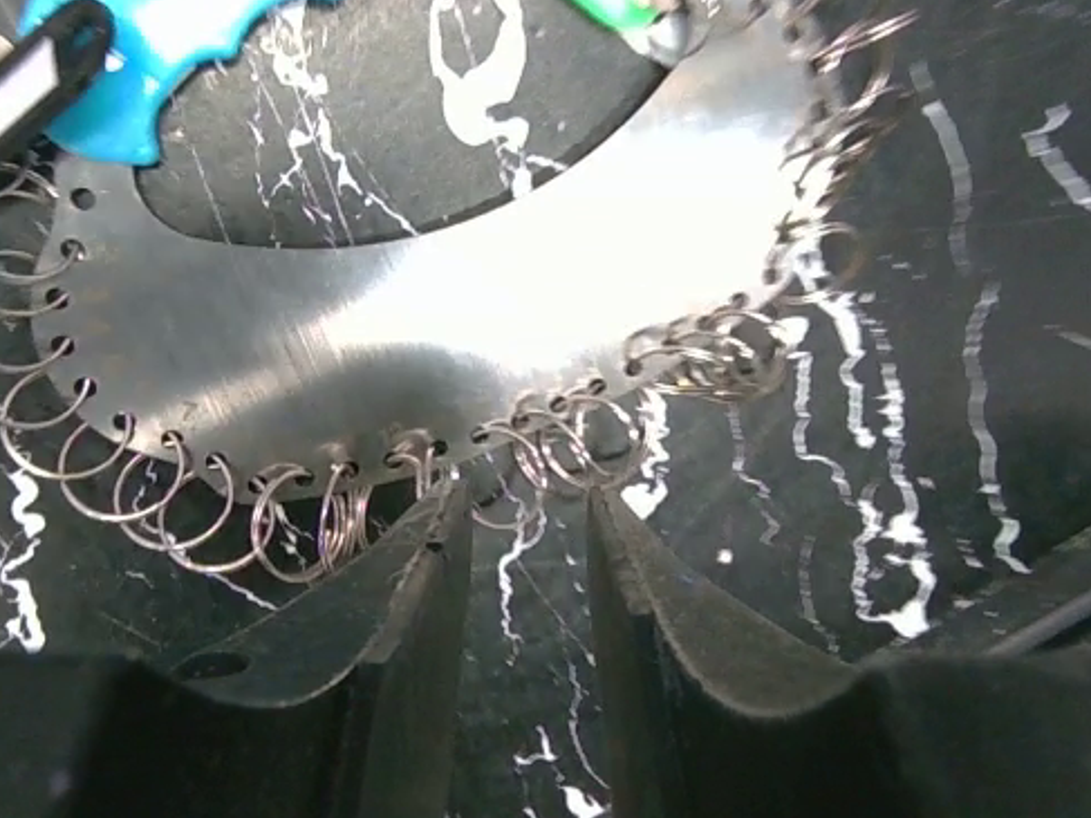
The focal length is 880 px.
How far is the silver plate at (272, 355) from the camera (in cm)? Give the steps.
Real span ≈ 15.4 cm
Opposite edges: (72, 352), (787, 201)
Span in the image = √((787 − 72)² + (352 − 201)²) = 731 px
Distance = focal length × real span / span in the image = 880 × 15.4 / 731 = 18.5 cm
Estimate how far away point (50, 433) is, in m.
0.173
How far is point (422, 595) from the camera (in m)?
0.095
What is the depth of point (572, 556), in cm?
21.3
